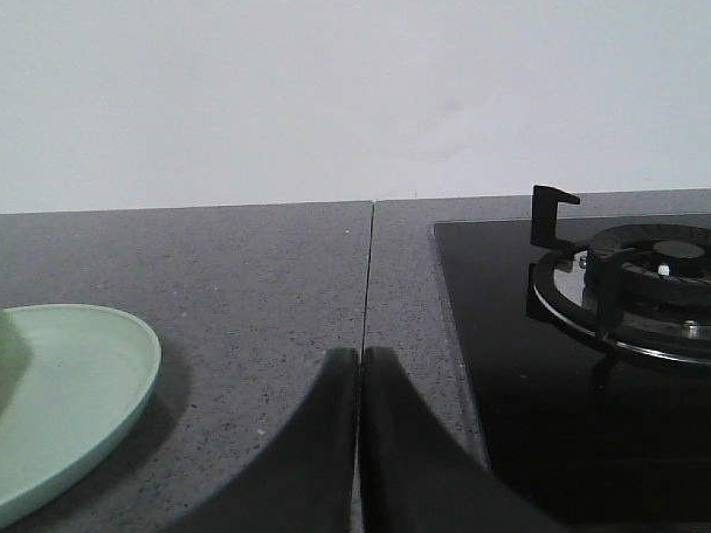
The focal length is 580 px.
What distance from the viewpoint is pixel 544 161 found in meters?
0.638

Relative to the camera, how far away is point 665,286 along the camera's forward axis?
1.129 ft

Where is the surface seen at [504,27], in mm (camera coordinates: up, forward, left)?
(246, 587, -153)

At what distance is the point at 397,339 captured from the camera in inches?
14.32

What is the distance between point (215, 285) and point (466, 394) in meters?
0.226

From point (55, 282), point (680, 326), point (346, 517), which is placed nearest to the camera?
point (346, 517)

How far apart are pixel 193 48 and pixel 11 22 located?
190 mm

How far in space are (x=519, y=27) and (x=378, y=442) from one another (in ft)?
1.948

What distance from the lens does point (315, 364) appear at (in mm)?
344

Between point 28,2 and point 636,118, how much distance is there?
646 millimetres

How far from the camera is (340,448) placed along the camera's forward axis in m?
0.081

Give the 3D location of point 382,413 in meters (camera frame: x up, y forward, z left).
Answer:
(-0.023, 0.090, -0.004)

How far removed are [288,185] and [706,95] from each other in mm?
457

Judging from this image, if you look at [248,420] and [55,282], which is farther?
[55,282]

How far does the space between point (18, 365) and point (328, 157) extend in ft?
1.271

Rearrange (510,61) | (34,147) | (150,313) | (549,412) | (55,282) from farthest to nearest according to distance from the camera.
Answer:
(34,147)
(510,61)
(55,282)
(150,313)
(549,412)

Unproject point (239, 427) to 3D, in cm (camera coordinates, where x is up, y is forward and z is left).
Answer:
(-8.1, 29.7, 5.8)

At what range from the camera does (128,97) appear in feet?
2.064

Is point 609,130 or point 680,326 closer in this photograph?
point 680,326

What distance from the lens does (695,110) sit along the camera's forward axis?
0.607 m

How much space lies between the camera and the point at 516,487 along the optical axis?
0.807 ft

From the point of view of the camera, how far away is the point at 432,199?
23.73 inches

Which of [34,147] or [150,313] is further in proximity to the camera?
[34,147]
